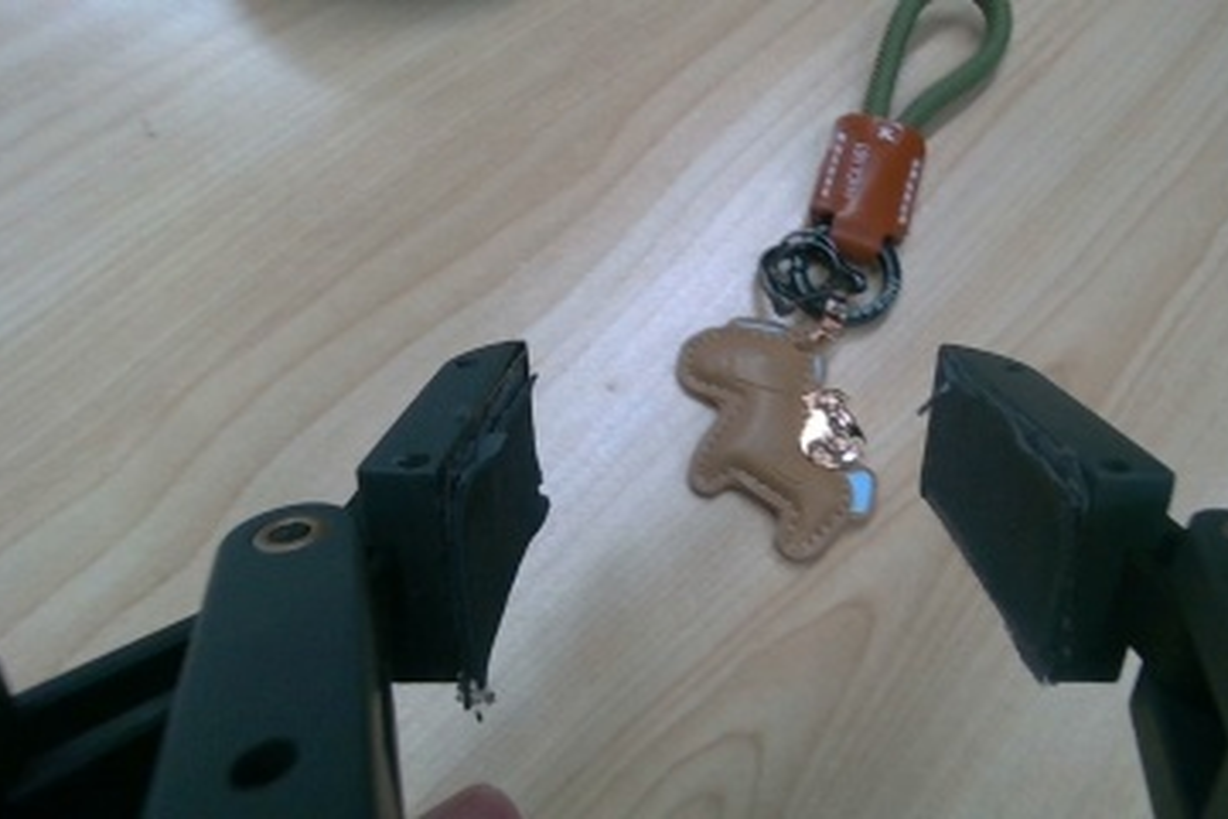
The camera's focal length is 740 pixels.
<question>Pushing the orange leather clasp from its left side in the image, would it travel toward the edge or the middle of the photo?</question>
<answer>the edge</answer>
<question>Pulling the orange leather clasp toward the side edge of the photo it's closest to: left or right?</question>
<answer>right</answer>
<question>If a horizontal line swept up the image from its bottom edge, which would it touch first, the keychain or the orange leather clasp?</question>
<answer>the keychain</answer>
